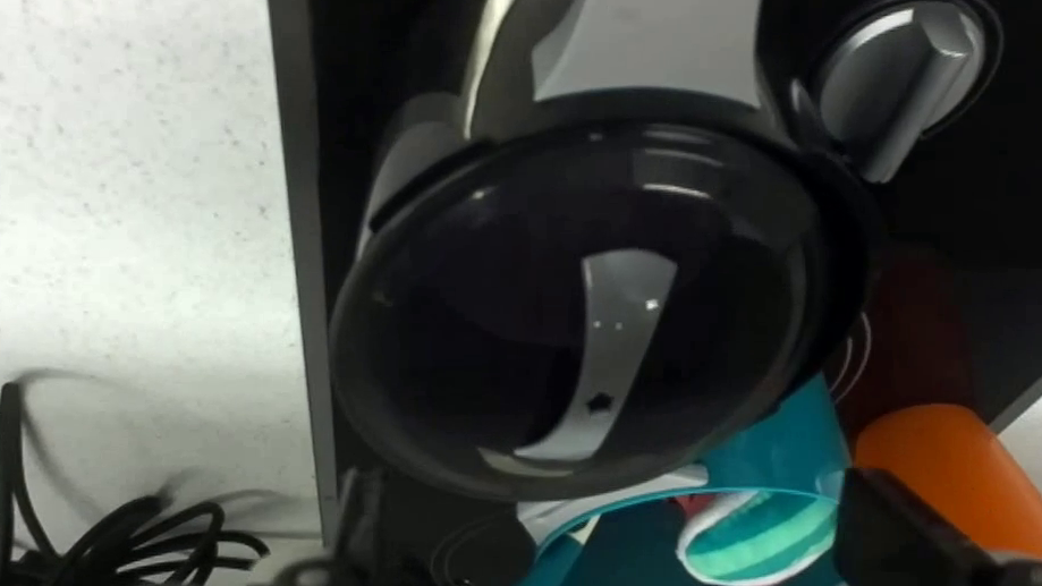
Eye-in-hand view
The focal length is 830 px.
### What would you say the width of the lid at pixel 568,325 is?
~9.7 cm

### Depth of the lid at pixel 568,325 from the viewer?
~16.7 cm

